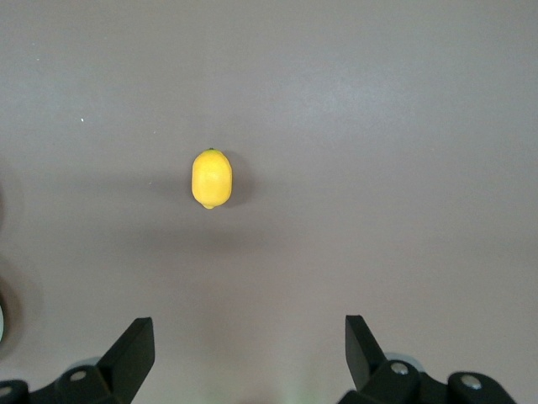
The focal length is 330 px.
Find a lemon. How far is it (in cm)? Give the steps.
Location: (212, 168)
Edges: (211, 148), (211, 208)
Size in the image = 208 − 148 = 60 px
Physical size ≈ 9.0 cm
Depth = focal length × physical size / size in the image = 330 × 9.0 / 60 = 49.5 cm
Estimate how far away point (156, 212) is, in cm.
55.3
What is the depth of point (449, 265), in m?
0.555
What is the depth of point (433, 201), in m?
0.532
